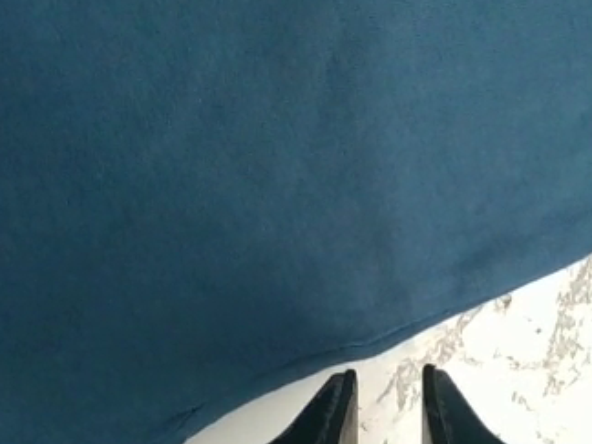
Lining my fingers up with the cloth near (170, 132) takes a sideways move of 38 millimeters left.
